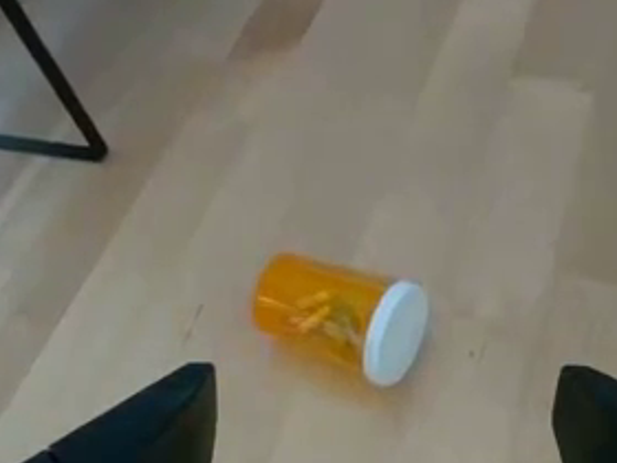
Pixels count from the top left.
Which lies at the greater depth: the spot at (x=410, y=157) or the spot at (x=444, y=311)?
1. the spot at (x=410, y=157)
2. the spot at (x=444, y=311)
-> 1
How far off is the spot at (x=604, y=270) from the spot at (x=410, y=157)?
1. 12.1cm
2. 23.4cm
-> 1
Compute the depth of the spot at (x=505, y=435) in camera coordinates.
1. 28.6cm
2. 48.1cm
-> 1
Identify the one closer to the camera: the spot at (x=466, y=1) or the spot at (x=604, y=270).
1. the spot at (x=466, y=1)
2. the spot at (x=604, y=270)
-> 2
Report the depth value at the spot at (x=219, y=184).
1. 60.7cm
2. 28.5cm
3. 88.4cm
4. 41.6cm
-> 4
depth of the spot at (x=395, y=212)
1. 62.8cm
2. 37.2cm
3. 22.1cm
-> 2
